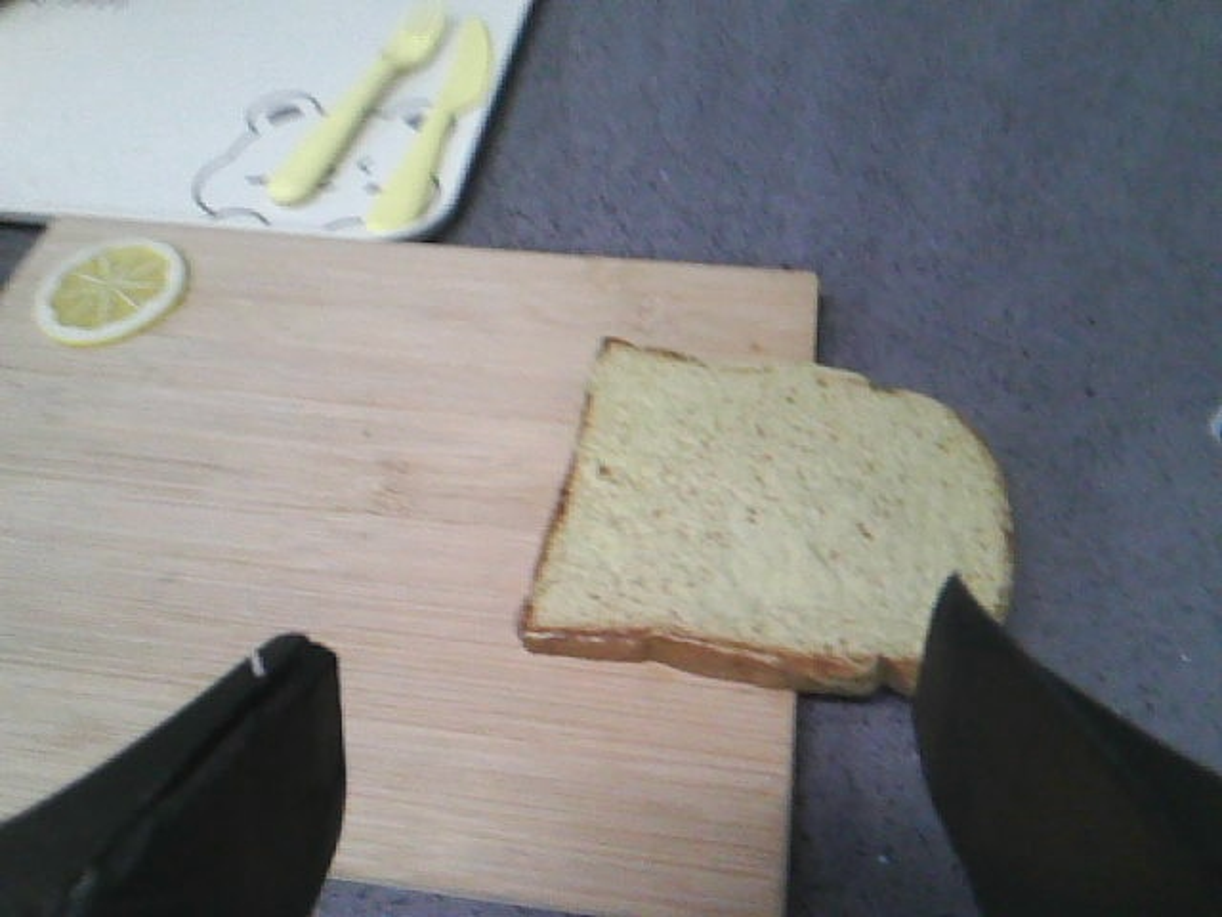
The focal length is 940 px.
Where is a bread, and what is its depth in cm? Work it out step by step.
Position in the image: (766, 524)
Opposite edges: (565, 491), (1010, 558)
Span in pixels = sqrt((1010 - 565)**2 + (558 - 491)**2) = 450 px
True span ~ 13.9 cm
Depth = focal length * true span / span in pixels = 940 * 13.9 / 450 = 29.0 cm
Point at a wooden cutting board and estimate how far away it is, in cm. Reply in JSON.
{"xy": [325, 453], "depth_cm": 33.7}
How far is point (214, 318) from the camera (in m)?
0.374
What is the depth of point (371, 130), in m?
0.452
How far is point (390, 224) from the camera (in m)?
0.404
